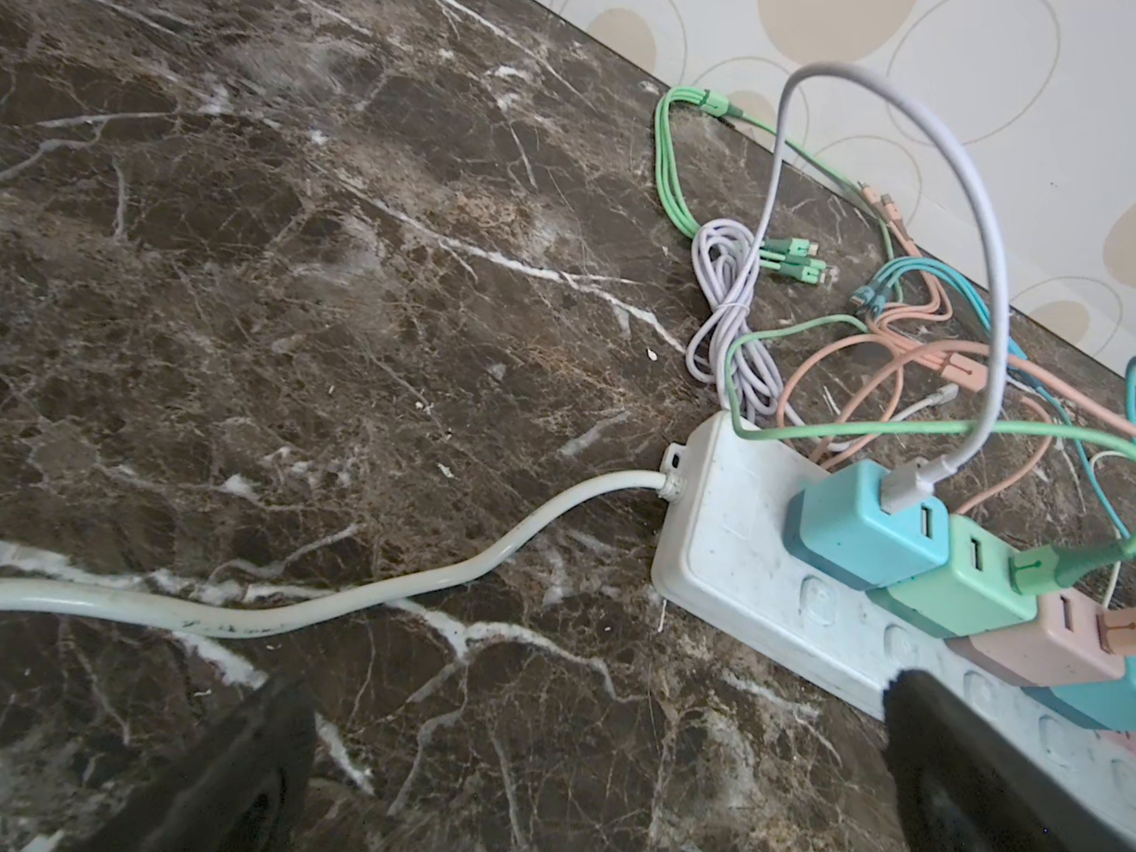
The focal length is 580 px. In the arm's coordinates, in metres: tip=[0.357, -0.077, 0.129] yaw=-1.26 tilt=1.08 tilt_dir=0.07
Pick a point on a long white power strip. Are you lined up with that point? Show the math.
Long white power strip: at (726, 544)
Spot straight below the gripper: (440, 746)
Offset right in the picture ≈ 0.095 m
Offset up in the picture ≈ 0.063 m
Picture right, in the arm's axes = (cos(yaw), sin(yaw)) = (cos(-1.26), sin(-1.26)) = (0.306, -0.952)
Picture up, in the arm's axes = (-sin(yaw), cos(yaw)) = (0.952, 0.306)
Move = offset right · picture right + offset up · picture up = 0.095 · (0.306, -0.952) + 0.063 · (0.952, 0.306) = (0.089, -0.071) m
Target = tip + move = (0.357, -0.077) + (0.089, -0.071) = (0.446, -0.148) m
Length of the move = √(0.089² + (-0.071)²) = 0.114 m
Lined up (within 0.02 m)? 0.114 ≥ 0.02, so no
